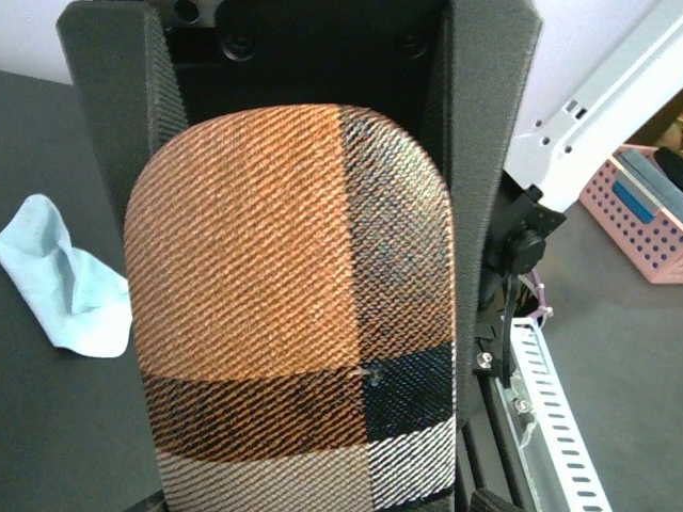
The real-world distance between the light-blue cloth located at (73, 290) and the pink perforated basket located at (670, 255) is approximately 66 cm.
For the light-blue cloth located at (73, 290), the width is 6 cm.
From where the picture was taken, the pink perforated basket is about 57 cm away.
